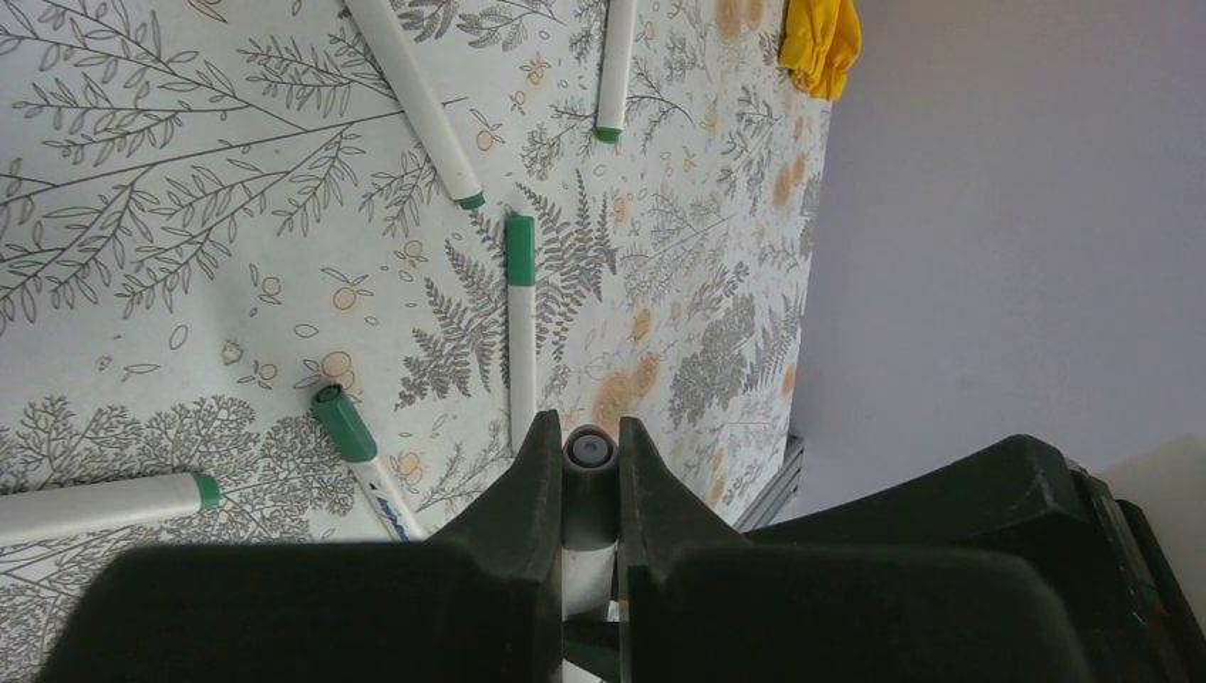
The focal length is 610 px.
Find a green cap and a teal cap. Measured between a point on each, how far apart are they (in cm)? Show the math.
Green cap: pixel (333, 406), depth ≈ 21.4 cm
Teal cap: pixel (206, 484), depth ≈ 18.5 cm
Offset in the image plane ≈ 3.4 cm
Depth offset = 21.4 - 18.5 = 2.9 cm
Straight-line distance = √(offset in the image plane² + depth offset²) = √(3.4² + 2.9²) = 4.5 cm
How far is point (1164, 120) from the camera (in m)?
0.504
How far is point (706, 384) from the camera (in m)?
0.503
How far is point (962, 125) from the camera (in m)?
0.586
